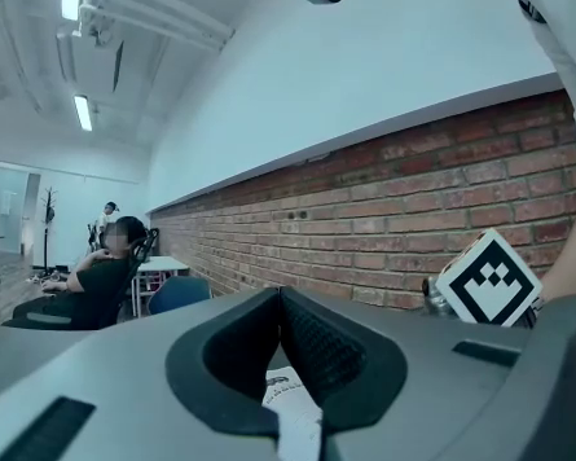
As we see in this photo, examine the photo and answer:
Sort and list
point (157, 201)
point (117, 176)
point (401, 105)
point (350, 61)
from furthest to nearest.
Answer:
point (117, 176) > point (157, 201) > point (350, 61) > point (401, 105)

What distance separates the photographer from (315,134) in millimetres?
647

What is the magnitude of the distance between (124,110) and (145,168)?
1726mm

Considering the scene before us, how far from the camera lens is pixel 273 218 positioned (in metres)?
0.999

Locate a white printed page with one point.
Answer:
(299,421)

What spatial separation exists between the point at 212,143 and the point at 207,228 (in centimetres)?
71.3

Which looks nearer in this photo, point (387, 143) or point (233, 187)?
point (387, 143)

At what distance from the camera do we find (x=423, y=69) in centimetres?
36.9

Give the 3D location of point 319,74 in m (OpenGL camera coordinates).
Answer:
(0.132, 0.609, -0.618)

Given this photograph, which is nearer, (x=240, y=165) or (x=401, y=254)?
(x=401, y=254)

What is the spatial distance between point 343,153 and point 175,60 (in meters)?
2.656

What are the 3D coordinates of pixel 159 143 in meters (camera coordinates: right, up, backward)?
(-2.552, 1.649, -3.166)

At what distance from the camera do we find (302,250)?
86.5 cm

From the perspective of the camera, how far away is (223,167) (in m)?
1.125

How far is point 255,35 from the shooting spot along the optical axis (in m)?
0.943

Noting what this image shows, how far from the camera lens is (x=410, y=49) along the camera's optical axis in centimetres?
37.8

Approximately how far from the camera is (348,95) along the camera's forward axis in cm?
54.3

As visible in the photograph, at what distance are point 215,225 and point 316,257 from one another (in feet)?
3.176
